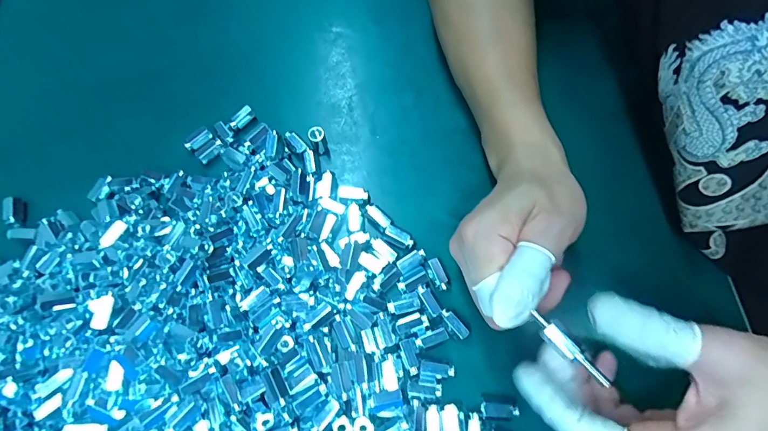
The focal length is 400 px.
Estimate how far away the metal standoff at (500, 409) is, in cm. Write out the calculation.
Edges: (480, 410), (519, 411)
Real size ≈ 2.4 cm
Size in the image = sqrt((519 - 480)^2 + (411 - 410)^2) = 39 px
Distance = focal length * real size / size in the image = 400 * 2.4 / 39 = 24.6 cm
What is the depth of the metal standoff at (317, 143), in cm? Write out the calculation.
Edges: (314, 126), (321, 155)
Real size ≈ 2.3 cm
Size in the image = sqrt((321 - 314)^2 + (155 - 126)^2) = 30 px
Distance = focal length * real size / size in the image = 400 * 2.3 / 30 = 30.7 cm
